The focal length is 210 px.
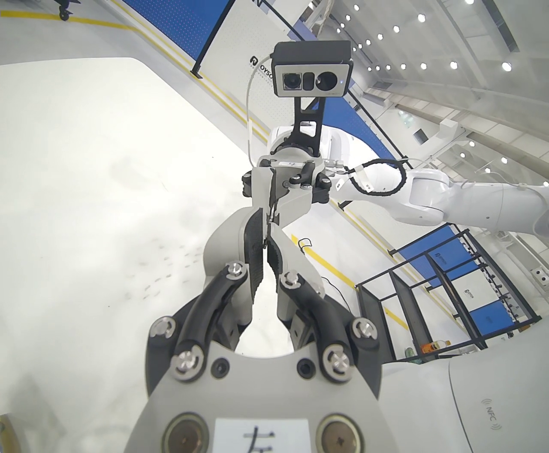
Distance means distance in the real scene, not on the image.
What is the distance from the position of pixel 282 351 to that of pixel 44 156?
426 millimetres

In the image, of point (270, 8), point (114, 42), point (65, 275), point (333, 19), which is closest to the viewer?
point (65, 275)

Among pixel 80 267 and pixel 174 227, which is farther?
pixel 174 227

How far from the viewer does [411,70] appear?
5298mm

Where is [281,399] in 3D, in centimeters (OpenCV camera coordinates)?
(0.4, 4.7, 5.3)

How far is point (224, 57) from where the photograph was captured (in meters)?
2.448

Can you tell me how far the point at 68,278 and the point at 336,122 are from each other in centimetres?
310.1

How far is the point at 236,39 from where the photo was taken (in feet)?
7.569

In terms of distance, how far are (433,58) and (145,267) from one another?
7.151 metres

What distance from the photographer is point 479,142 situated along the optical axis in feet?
14.786

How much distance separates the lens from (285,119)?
2.781 m

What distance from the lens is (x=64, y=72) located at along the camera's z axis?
31.4cm

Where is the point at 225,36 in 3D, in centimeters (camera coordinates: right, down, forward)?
(-48.9, -224.6, 229.9)

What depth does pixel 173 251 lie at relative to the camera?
28.2cm

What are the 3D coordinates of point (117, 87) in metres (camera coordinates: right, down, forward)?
(-0.300, -0.279, 0.389)

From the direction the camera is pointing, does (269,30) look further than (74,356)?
Yes

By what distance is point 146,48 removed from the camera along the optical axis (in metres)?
2.091

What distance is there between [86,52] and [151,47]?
1.020 meters

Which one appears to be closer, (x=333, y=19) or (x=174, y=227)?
(x=174, y=227)

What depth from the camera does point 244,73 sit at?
2519 mm

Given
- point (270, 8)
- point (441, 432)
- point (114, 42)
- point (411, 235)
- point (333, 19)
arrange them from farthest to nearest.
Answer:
point (333, 19), point (411, 235), point (270, 8), point (114, 42), point (441, 432)

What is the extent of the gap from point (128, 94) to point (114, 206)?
0.974 ft

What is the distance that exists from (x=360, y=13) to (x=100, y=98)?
7712 millimetres
